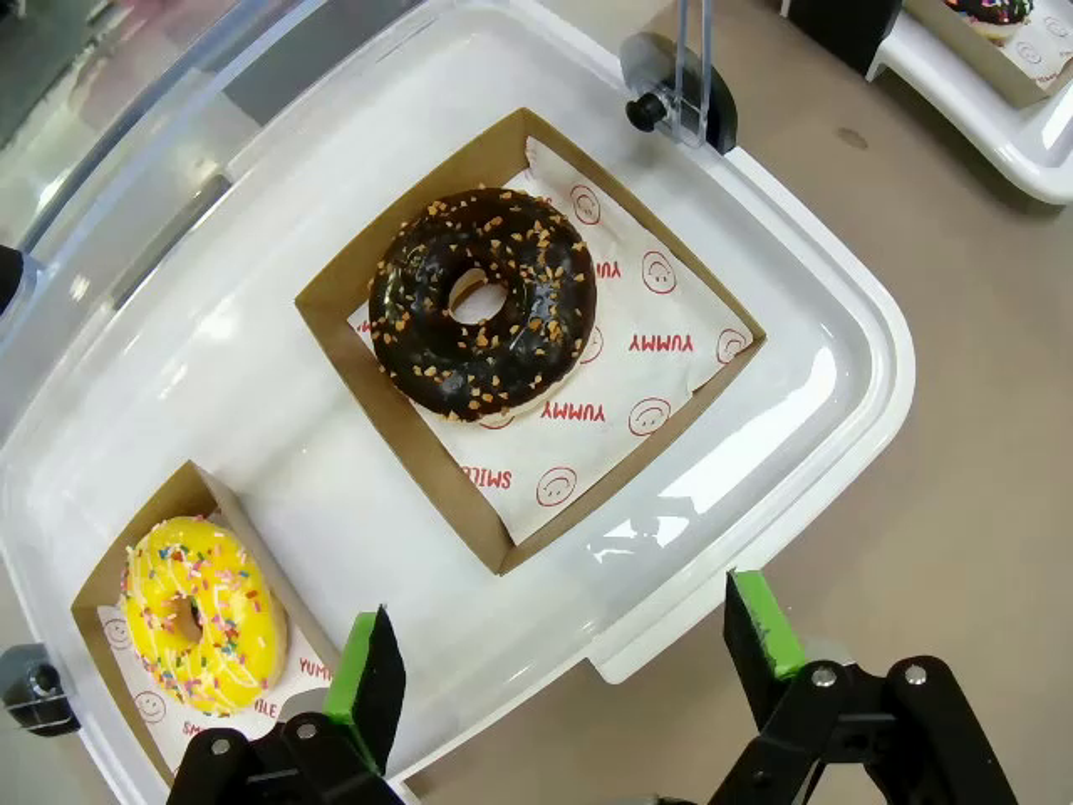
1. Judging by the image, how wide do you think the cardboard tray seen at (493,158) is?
Just about 133 mm.
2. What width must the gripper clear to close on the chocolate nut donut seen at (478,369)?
Maybe 89 mm.
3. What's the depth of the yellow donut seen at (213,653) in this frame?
I'd say 218 mm.
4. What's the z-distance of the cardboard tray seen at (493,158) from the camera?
Roughly 246 mm.
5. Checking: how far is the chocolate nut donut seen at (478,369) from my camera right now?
Roughly 217 mm.
